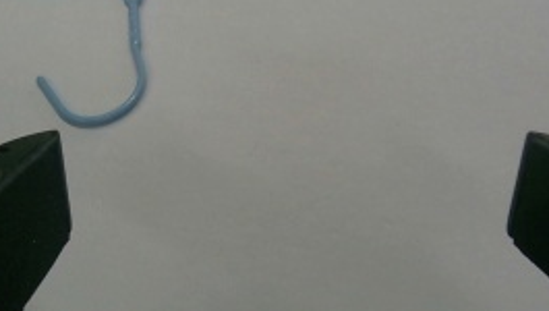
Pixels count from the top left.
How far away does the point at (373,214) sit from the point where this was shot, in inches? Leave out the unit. 7.7
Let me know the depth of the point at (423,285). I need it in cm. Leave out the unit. 18.1
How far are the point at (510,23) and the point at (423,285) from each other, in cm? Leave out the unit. 15.0
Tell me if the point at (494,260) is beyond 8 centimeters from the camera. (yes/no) yes
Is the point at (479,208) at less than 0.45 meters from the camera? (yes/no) yes
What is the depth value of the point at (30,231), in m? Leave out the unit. 0.074
